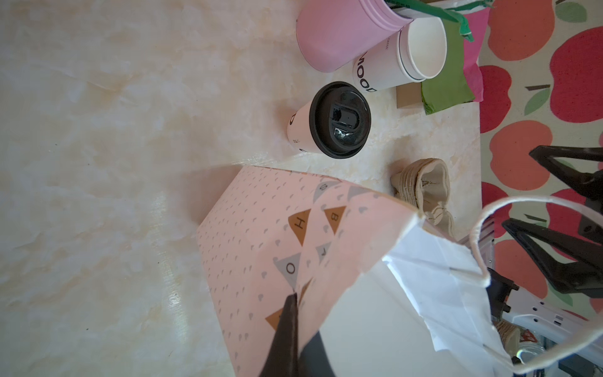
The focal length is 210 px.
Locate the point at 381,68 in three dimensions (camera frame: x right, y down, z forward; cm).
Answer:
(13.7, -17.5, 34.0)

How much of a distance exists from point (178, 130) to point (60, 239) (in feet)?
0.571

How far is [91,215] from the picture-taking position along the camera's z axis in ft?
0.825

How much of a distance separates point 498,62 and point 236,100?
761 mm

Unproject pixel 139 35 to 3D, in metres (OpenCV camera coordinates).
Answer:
(-0.193, -0.171, 0.258)

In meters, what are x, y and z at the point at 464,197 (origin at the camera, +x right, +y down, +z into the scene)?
(0.490, 0.036, 0.613)

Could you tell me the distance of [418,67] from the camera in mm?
299

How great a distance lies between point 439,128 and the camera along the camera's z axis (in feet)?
1.761

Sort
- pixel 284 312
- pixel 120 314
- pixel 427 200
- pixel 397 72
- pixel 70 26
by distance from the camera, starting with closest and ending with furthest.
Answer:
1. pixel 284 312
2. pixel 70 26
3. pixel 120 314
4. pixel 397 72
5. pixel 427 200

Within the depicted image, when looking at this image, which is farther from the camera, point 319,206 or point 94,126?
point 94,126

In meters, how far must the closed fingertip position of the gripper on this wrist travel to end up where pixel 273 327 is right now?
0.018

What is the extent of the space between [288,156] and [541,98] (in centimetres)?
70.1

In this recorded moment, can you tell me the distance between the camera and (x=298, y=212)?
131 mm

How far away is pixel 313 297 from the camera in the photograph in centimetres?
8.2

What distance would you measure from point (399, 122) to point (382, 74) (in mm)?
158

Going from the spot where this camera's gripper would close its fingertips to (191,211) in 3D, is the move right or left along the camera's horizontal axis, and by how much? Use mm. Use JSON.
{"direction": "left", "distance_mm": 148}

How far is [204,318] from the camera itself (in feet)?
1.045

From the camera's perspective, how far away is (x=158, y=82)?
0.270 meters

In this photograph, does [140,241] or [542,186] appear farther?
[542,186]

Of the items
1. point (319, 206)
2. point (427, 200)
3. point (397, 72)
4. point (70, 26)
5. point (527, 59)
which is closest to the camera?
point (319, 206)

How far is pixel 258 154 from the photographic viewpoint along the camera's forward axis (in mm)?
336

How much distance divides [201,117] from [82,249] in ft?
0.678

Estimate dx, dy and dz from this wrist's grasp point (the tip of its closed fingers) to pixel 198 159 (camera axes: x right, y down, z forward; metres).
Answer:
(-0.138, -0.083, 0.204)

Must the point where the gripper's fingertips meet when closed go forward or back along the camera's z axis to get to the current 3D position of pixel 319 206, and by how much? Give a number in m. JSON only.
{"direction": "forward", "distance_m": 0.025}

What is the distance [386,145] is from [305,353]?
0.460 m

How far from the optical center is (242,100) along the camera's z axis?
0.318 meters

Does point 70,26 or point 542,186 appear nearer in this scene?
point 70,26
